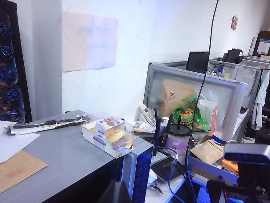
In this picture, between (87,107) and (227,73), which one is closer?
(87,107)

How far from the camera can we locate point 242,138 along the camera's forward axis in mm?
2240

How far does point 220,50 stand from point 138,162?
2.704 meters

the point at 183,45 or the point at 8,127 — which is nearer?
the point at 8,127

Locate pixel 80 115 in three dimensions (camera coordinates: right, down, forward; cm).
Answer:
(-18.0, 4.6, 65.7)

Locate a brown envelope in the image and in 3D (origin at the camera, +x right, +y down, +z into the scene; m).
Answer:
[15,167], at (-0.233, 0.129, 0.393)

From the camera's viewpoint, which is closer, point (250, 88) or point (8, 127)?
point (8, 127)

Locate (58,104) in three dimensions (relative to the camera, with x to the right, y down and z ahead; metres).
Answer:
(-0.300, 0.012, 0.796)

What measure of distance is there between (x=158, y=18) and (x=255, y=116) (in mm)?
1549

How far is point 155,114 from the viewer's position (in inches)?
44.20

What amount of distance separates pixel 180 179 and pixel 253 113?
68.37 inches

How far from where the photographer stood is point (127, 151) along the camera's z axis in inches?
18.41

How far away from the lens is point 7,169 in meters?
0.385

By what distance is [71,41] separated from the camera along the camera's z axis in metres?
0.742

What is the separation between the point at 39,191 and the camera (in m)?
0.350

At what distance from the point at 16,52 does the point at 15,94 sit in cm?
14.1

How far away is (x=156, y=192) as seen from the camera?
756 mm

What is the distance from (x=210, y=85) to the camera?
119.3cm
